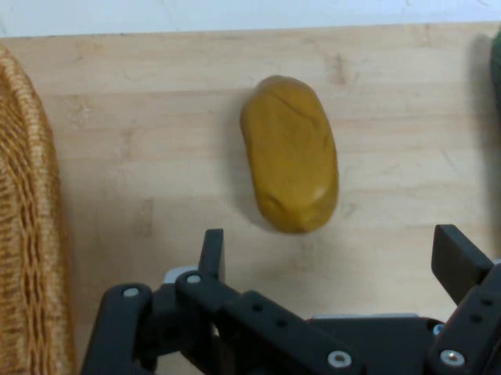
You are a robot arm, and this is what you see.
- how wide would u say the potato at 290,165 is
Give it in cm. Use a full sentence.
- The breadth of the potato at 290,165 is about 4.7 cm.
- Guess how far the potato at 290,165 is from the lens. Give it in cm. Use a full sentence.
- The estimated depth of the potato at 290,165 from the camera is 24.7 cm.
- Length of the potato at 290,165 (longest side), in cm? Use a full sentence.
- The span of the potato at 290,165 along its longest direction is 9.1 cm.
